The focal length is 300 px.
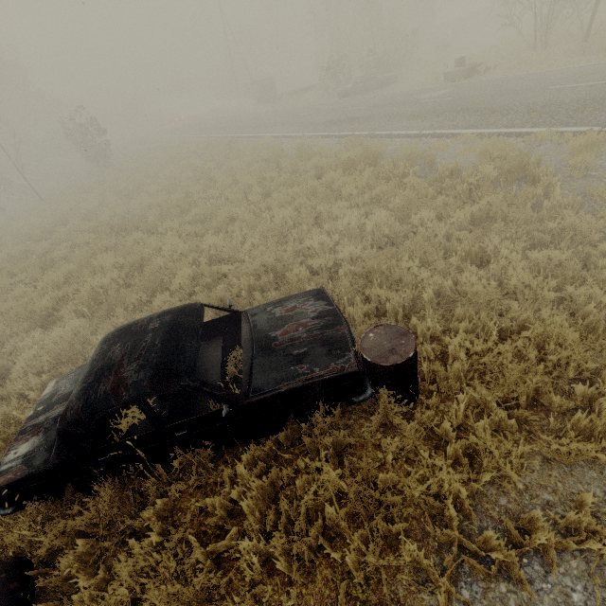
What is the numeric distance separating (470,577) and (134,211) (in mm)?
13887

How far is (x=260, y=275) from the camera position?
5.92 metres

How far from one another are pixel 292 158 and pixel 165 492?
39.4 feet

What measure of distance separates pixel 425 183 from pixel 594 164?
2949 mm

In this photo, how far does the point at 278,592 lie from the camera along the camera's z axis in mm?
2566

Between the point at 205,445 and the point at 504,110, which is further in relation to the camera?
the point at 504,110

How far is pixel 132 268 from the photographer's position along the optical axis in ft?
26.1

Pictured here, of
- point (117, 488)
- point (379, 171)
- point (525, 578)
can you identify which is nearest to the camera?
point (525, 578)

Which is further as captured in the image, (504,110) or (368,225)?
(504,110)

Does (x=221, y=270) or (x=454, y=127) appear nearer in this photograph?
(x=221, y=270)

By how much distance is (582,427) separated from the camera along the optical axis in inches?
106

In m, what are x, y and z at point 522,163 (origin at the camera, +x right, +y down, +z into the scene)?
(4.40, -2.80, 6.08)

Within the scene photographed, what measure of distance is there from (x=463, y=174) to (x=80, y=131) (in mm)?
31357

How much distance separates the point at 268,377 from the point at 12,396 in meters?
5.12

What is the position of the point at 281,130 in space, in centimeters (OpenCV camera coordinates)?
(-129, -1044, 1831)

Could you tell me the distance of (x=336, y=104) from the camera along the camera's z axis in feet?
65.3

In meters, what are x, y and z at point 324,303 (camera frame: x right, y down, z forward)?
(0.28, 0.01, 3.92)

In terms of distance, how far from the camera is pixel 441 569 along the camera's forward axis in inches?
95.0

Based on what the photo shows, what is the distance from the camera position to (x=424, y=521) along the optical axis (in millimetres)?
2670

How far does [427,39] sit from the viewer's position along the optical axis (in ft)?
107

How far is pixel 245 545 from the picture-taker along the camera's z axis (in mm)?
2623

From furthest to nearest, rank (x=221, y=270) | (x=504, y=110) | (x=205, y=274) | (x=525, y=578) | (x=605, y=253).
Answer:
(x=504, y=110) → (x=221, y=270) → (x=205, y=274) → (x=605, y=253) → (x=525, y=578)
